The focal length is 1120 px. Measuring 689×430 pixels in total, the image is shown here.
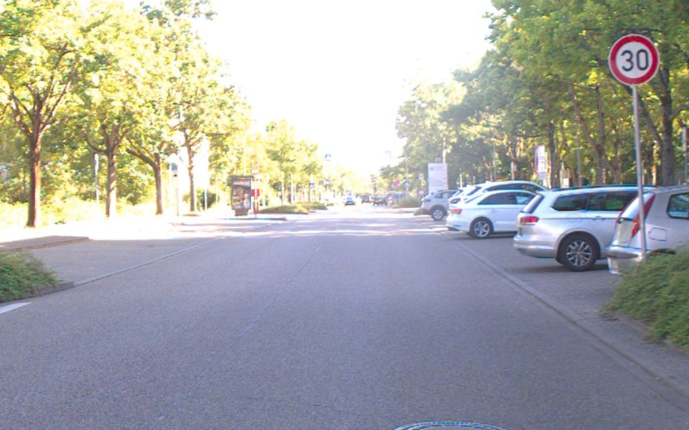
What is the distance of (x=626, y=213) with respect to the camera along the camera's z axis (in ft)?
54.6

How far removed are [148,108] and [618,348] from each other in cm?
3539

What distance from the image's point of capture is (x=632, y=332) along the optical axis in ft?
39.4

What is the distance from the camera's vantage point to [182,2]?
160 ft

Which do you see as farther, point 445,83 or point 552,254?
point 445,83

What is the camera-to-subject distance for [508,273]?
2049cm

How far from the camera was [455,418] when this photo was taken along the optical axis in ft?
25.4

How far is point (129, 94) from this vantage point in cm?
4358

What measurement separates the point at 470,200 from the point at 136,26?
13.4m

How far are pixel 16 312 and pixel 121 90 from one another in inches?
1146

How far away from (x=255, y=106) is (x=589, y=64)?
40242 mm

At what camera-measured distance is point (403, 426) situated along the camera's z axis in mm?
7490

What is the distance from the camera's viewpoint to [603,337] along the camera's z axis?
12.0m

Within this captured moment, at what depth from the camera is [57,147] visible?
59.1 metres

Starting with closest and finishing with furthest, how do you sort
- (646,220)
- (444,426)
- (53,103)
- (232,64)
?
(444,426) < (646,220) < (53,103) < (232,64)

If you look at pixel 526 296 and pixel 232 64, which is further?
pixel 232 64

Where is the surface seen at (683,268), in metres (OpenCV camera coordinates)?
(3.61, 0.54, 12.25)

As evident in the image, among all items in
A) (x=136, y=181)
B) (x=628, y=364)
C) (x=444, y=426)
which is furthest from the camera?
(x=136, y=181)

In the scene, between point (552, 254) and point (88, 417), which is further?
point (552, 254)

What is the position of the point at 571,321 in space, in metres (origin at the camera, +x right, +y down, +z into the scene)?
(2.66, 1.19, 13.40)

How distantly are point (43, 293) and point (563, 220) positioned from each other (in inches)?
366

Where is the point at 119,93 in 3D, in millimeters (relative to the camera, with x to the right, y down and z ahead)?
(-8523, -4403, 42235)

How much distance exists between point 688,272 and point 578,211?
364 inches
